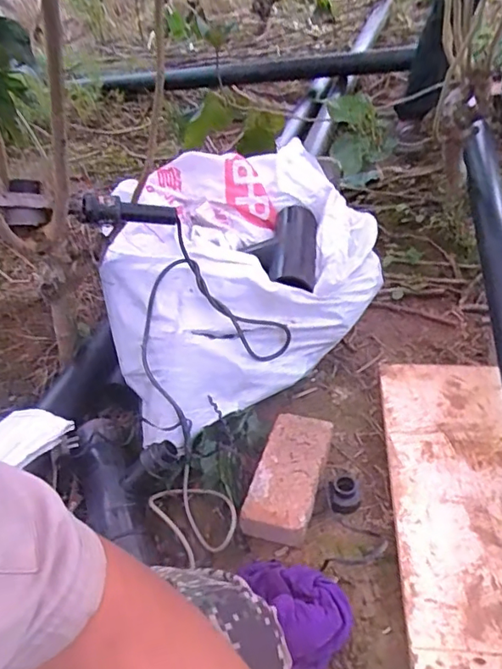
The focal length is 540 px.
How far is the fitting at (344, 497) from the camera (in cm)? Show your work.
Edge pixels: (344, 474), (344, 514)
Physical span ≈ 6.8 cm
Span in the image = 514 − 474 = 40 px
Depth = focal length × physical span / span in the image = 540 × 6.8 / 40 = 91.8 cm
